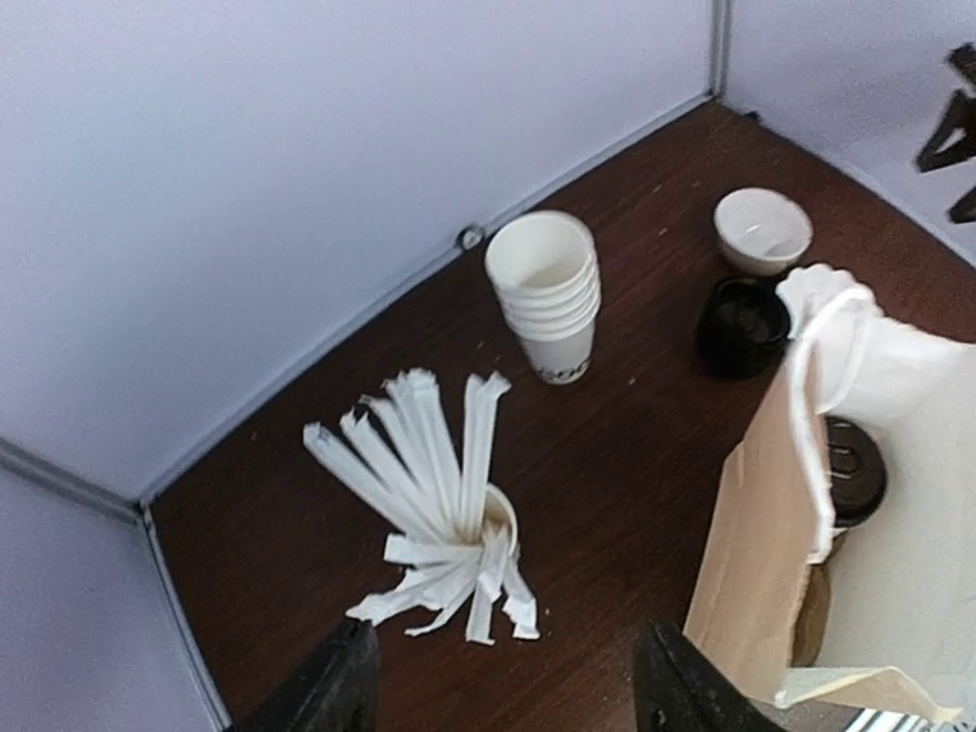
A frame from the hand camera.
Lining the jaws up with the paper bag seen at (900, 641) requires a translation of 24.8 centimeters to the right and 15.4 centimeters down.
From the end effector fingertips to the black lid seen at (859, 476) it is 32.2 centimeters.
Measured along the approach axis, the fingertips are short of the paper bag by 7.9 centimeters.
